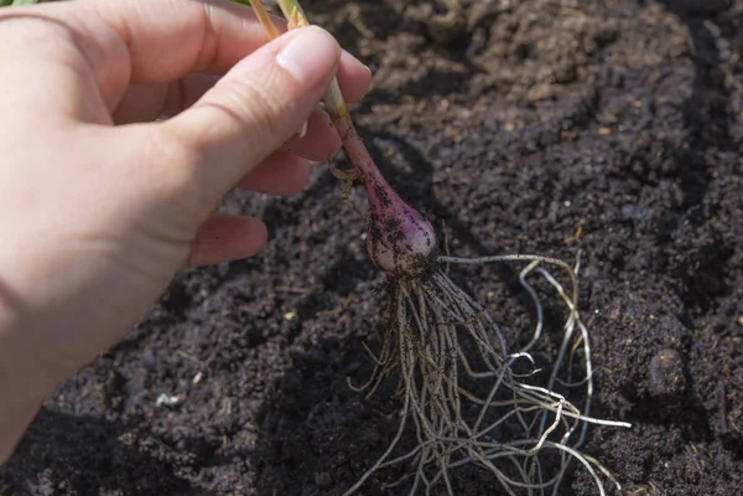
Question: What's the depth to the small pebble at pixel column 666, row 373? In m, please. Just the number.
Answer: 0.437

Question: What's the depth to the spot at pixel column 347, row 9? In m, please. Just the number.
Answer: 0.583

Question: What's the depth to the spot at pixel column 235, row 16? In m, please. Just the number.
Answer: 0.415

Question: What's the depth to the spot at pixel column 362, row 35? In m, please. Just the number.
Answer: 0.573

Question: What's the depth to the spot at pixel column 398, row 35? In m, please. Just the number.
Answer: 0.575

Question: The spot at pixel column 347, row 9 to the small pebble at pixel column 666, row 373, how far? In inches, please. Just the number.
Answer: 10.1

